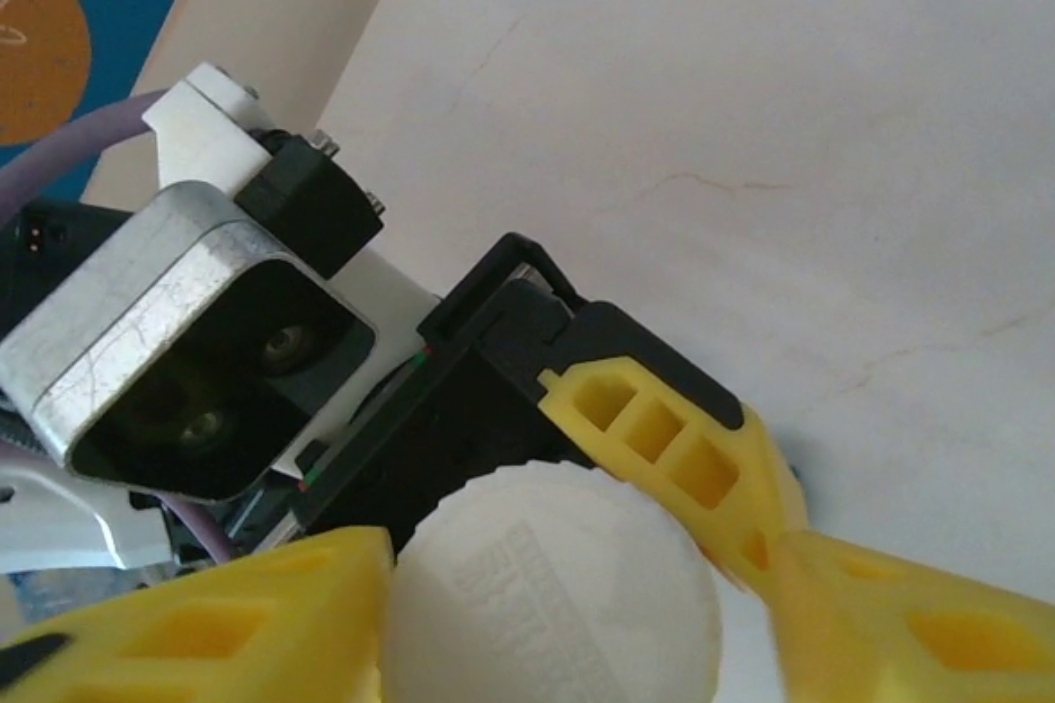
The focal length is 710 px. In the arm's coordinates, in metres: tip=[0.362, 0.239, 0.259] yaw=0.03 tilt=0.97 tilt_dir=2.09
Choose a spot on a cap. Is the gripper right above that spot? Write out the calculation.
Cap: at (547, 615)
Where the gripper would land: (581, 561)
Error right in the picture ≈ 0.004 m
Error up in the picture ≈ -0.006 m
Picture right, in the arm's axes = (cos(yaw), sin(yaw)) = (cos(0.03), sin(0.03)) = (1.000, 0.030)
Picture up, in the arm's axes = (-sin(yaw), cos(yaw)) = (-0.030, 1.000)
Move = error right × picture right + error up × picture up = 0.004 × (1.000, 0.030) + (-0.006) × (-0.030, 1.000) = (0.004, -0.006) m
Target = tip + move = (0.362, 0.239) + (0.004, -0.006) = (0.366, 0.233) m
Length of the move = √(0.004² + (-0.006)²) = 0.007 m
Lined up (within 0.02 m)? 0.007 < 0.02, so yes
